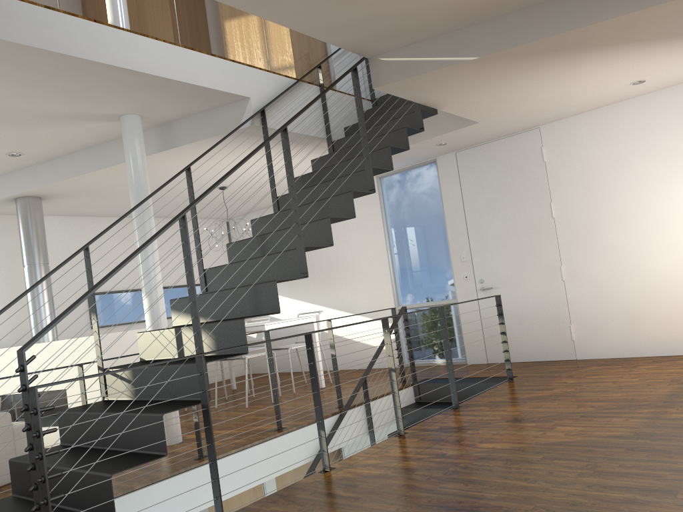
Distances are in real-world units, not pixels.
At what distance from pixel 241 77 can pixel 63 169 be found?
1.92m

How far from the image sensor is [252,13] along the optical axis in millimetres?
3097

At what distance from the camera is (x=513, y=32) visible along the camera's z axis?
3.53 meters

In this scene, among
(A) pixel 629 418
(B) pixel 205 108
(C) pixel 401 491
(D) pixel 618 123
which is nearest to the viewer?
(C) pixel 401 491

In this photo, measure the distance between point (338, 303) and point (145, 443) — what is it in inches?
189

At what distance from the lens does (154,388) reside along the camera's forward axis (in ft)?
9.32

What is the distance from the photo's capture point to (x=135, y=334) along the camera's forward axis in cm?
498

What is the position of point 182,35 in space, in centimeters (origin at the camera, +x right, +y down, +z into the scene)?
(-108, -160, 401)

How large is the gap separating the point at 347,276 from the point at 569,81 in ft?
11.5

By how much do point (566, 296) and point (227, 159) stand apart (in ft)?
10.9

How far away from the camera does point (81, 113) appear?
13.7 feet

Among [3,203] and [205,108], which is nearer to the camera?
[205,108]

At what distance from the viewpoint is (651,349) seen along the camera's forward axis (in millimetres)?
5037

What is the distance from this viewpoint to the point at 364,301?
694 cm

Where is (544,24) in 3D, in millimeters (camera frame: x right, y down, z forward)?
(1189, -1448, 3462)

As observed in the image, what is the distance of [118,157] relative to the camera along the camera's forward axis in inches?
190

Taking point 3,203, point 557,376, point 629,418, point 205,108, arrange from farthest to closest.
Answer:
1. point 3,203
2. point 557,376
3. point 205,108
4. point 629,418

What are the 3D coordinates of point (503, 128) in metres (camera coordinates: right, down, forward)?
(1.48, -1.31, 5.43)

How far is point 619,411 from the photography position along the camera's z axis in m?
3.37

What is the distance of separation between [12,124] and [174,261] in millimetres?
3532

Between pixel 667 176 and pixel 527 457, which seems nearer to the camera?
pixel 527 457

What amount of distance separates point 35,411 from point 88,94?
8.37 feet

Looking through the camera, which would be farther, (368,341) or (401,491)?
(368,341)
